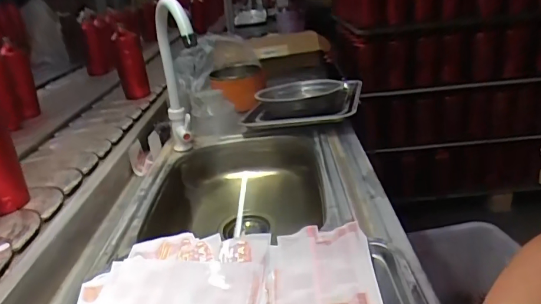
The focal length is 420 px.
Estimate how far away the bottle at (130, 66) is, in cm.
121.1
